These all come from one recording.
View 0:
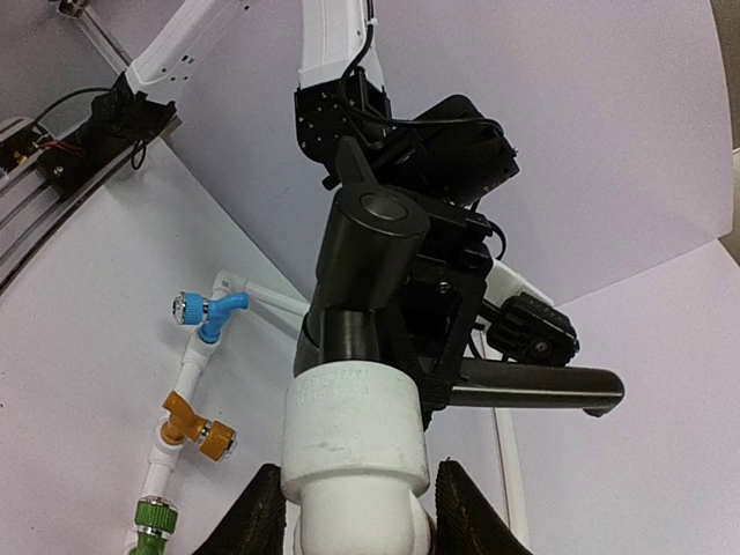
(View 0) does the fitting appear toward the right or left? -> left
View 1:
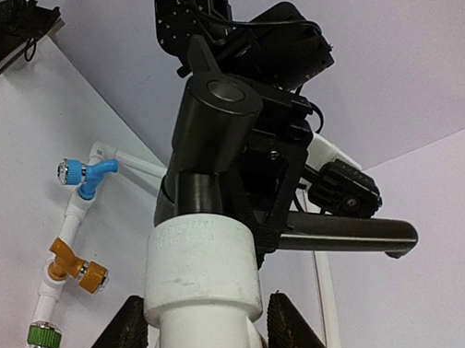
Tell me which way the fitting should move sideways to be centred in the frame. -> right
